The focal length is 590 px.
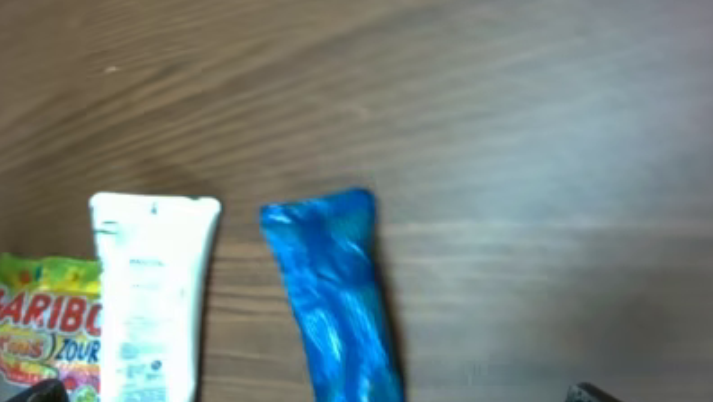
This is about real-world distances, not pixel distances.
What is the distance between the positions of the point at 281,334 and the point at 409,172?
124mm

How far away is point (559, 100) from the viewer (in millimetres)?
299

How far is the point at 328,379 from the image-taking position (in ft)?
1.014

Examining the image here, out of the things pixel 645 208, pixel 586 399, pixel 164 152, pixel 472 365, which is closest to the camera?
pixel 586 399

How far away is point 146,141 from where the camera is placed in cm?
38.8

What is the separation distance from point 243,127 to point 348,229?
4.00 inches

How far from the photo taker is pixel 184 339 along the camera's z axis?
35.4 cm

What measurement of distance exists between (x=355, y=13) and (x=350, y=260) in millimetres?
142

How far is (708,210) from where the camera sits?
0.277 m

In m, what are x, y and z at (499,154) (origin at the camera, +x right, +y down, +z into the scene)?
(0.073, -0.024, 0.308)

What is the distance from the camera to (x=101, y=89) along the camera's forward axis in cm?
40.4

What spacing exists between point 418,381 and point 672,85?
0.193 meters

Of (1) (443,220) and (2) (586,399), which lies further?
(1) (443,220)

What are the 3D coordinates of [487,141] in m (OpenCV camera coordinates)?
(0.067, -0.031, 0.311)

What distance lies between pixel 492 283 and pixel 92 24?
328 mm

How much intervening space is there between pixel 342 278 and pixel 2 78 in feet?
1.093

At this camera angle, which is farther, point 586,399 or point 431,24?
point 431,24

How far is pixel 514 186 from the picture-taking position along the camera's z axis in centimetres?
30.6

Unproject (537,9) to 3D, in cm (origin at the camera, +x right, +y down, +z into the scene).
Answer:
(9.1, -9.7, 30.3)

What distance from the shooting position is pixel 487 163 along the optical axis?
1.018 feet

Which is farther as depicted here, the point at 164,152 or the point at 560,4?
the point at 164,152

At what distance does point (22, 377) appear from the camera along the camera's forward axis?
1.214ft

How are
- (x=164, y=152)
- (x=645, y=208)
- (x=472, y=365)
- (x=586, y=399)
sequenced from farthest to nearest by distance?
(x=164, y=152) > (x=472, y=365) > (x=645, y=208) > (x=586, y=399)
